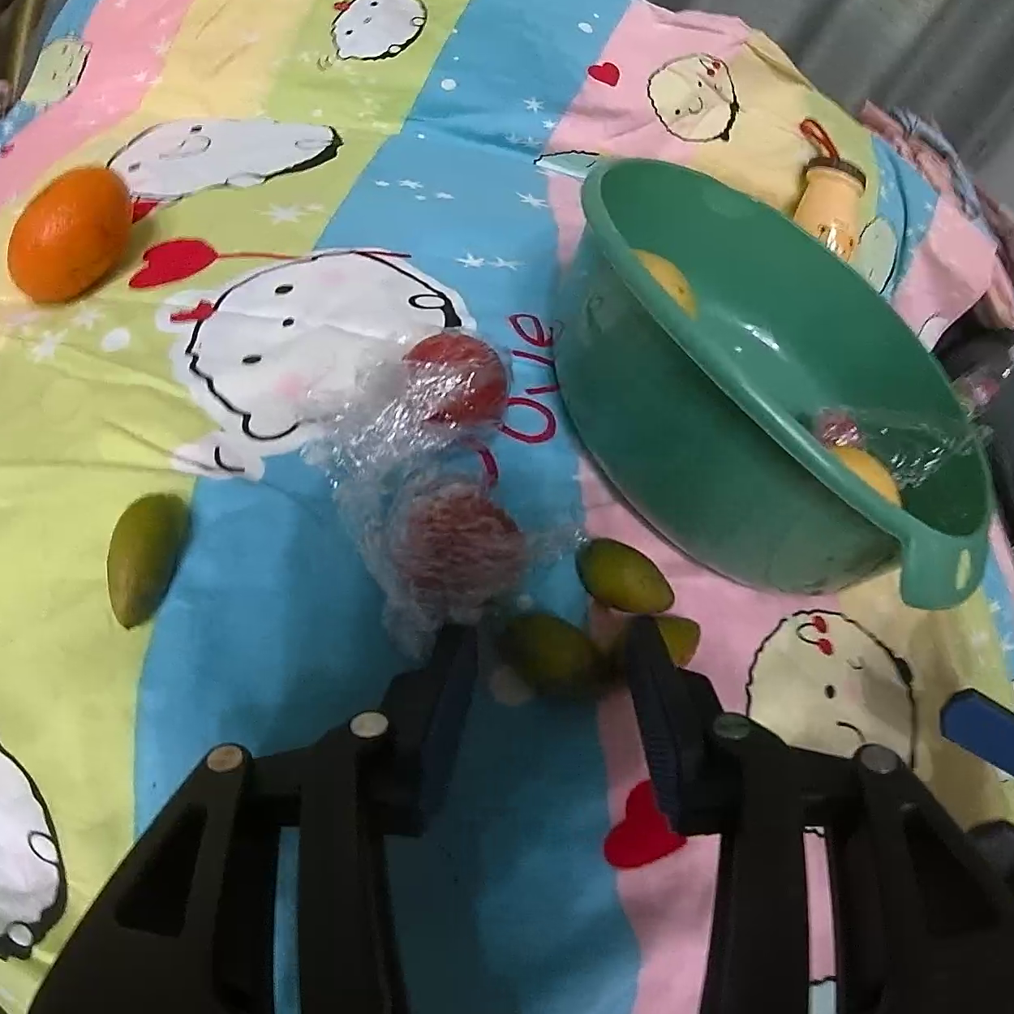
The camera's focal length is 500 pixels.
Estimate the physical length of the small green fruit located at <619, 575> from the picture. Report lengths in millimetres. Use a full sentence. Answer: Physically, the small green fruit located at <619, 575> is about 32 mm in length.
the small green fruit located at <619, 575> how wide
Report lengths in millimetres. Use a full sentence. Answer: The true width of the small green fruit located at <619, 575> is 18 mm.
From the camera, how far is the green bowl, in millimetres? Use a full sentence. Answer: The distance between the lens and the green bowl is 119 mm.
